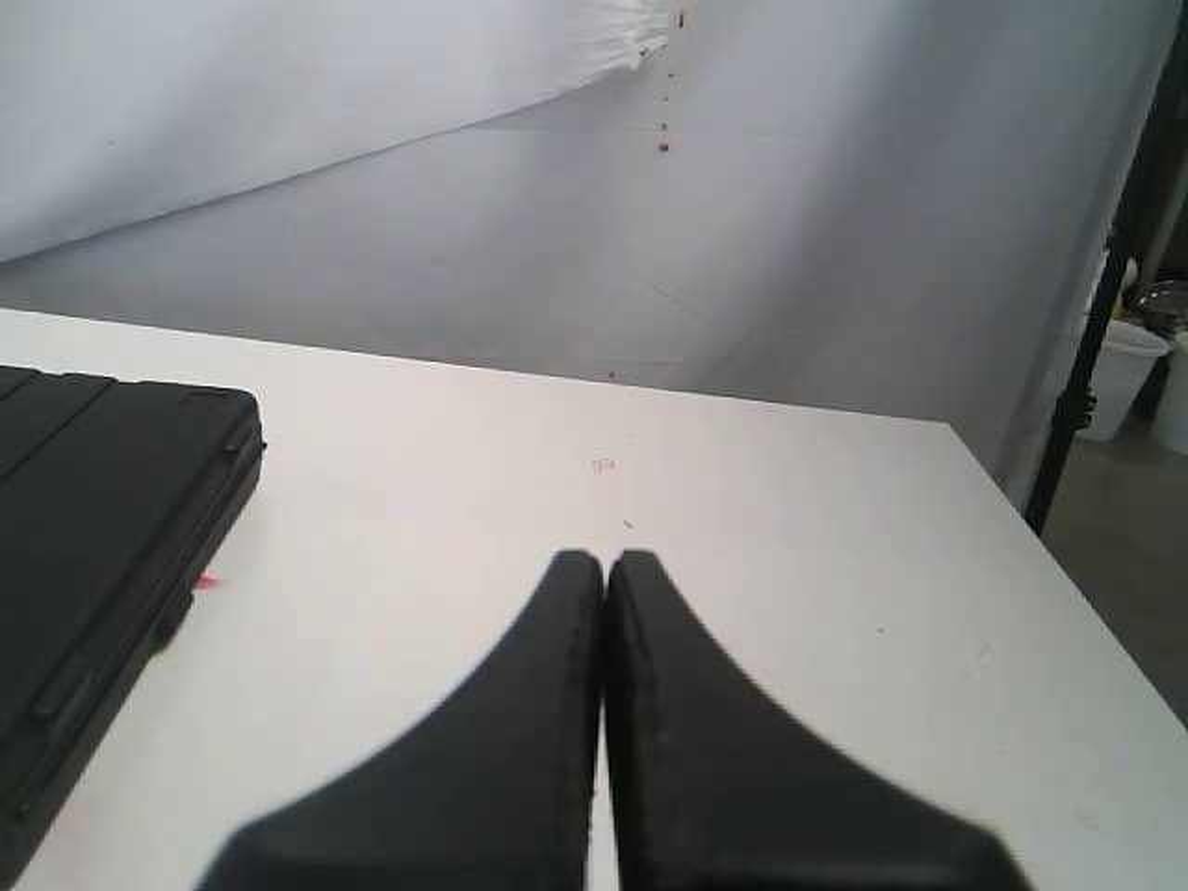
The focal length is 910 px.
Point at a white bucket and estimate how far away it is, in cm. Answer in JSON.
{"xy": [1127, 357], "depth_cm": 248.7}
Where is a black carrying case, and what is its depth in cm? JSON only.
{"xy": [125, 477], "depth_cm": 41.5}
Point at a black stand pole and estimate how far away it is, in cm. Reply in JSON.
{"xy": [1073, 403], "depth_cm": 98.9}
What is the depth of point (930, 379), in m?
1.05
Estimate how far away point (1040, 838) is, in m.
0.37
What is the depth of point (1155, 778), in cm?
40.9
